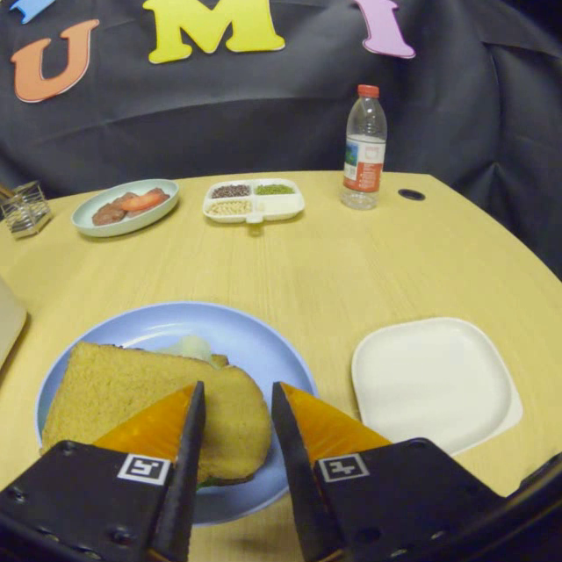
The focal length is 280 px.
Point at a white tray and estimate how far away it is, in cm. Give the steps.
Location: (268, 207)
Edges: (202, 205), (303, 197)
Size in the image = √((303 − 202)² + (205 − 197)²) = 101 px
Physical size ≈ 16.5 cm
Distance from the camera = focal length × physical size ÷ size in the image = 280 × 16.5 ÷ 101 = 45.7 cm
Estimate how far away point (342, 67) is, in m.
0.526
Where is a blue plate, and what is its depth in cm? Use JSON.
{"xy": [147, 327], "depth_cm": 23.5}
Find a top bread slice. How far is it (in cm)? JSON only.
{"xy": [233, 450], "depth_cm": 11.6}
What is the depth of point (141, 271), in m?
0.331
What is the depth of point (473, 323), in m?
0.218
